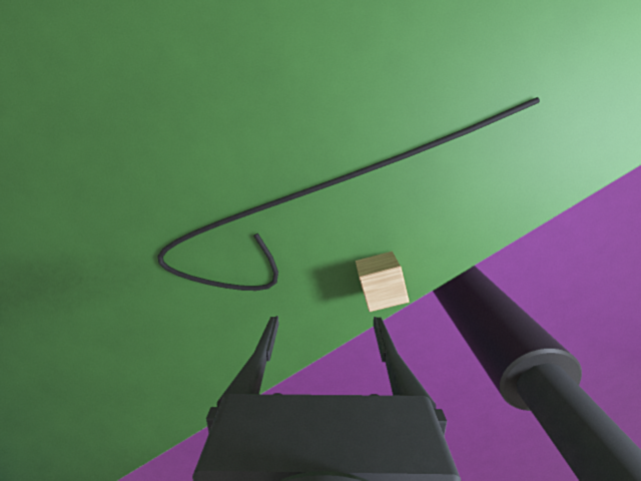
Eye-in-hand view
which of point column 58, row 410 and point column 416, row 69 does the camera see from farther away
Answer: point column 58, row 410
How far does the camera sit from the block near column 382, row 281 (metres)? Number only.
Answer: 0.284
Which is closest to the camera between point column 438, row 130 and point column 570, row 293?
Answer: point column 438, row 130
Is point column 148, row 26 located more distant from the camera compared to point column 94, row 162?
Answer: No.
